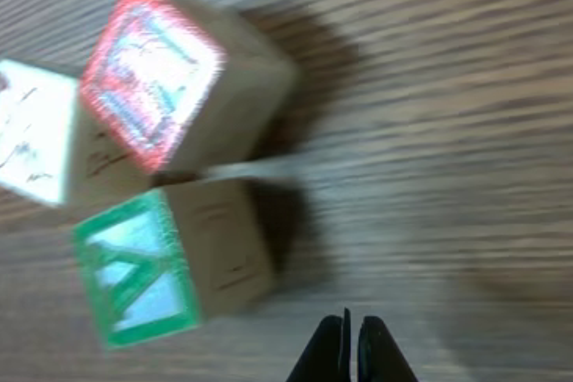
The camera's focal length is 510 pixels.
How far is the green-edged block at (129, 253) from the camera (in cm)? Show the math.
Real size: about 2.9 cm
Opposite edges: (117, 207), (153, 336)
Apparent size = sqrt((153 - 117)^2 + (336 - 207)^2) = 134 px
Depth = focal length * real size / apparent size = 510 * 2.9 / 134 = 11.0 cm
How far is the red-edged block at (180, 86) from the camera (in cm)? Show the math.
Real size: about 3.9 cm
Opposite edges: (98, 45), (261, 127)
Apparent size = sqrt((261 - 98)^2 + (127 - 45)^2) = 182 px
Depth = focal length * real size / apparent size = 510 * 3.9 / 182 = 10.9 cm
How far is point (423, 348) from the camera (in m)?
0.115
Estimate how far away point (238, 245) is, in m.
0.121
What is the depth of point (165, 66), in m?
0.102
